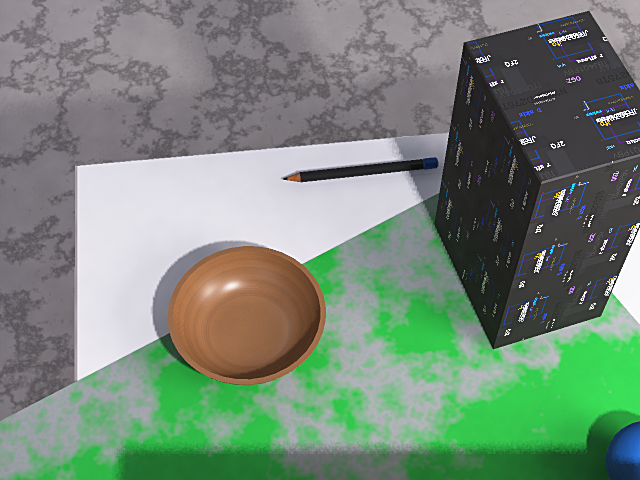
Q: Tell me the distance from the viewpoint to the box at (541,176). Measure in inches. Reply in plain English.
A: About 19.9in.
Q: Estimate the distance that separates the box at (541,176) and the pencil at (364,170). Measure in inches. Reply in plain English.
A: 8.2in
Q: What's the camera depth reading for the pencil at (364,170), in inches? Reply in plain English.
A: I'd say 27.6in.
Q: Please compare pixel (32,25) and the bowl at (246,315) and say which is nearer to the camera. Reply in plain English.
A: Going with the bowl at (246,315).
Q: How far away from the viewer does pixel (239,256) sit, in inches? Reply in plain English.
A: 25.5in from the camera.
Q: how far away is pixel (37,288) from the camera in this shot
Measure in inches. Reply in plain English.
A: Roughly 55.6in from the viewpoint.
